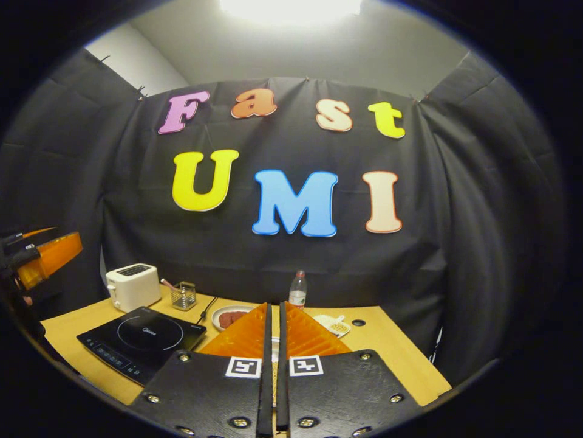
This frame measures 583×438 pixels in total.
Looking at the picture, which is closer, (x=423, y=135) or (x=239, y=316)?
(x=239, y=316)

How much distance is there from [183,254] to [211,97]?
0.98m

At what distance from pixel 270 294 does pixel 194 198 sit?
59.5 centimetres

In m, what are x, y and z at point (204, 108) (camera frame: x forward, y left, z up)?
(0.833, 0.459, 0.697)

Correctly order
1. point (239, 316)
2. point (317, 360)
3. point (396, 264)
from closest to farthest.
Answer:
point (317, 360), point (239, 316), point (396, 264)

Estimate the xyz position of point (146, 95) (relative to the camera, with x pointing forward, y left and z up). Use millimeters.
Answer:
(883, 1084, 1112)

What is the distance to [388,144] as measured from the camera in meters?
0.82

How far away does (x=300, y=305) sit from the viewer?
0.65m

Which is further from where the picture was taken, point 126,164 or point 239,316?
point 126,164

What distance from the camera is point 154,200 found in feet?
2.57

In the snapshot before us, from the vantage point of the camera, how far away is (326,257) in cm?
79.5

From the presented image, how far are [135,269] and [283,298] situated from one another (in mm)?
646

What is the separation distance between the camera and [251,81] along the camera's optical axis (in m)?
0.85

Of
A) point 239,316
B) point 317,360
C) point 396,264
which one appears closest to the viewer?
point 317,360

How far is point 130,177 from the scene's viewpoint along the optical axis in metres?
0.77

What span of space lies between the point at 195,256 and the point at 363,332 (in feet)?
2.58

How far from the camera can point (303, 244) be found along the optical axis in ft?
2.64

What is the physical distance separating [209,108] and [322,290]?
1.18 meters

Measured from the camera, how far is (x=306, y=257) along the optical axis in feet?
2.62

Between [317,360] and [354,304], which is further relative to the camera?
[354,304]

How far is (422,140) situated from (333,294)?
0.99 meters

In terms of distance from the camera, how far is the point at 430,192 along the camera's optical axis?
73.6 centimetres

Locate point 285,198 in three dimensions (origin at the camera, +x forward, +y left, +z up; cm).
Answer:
(81.4, 2.3, 9.7)
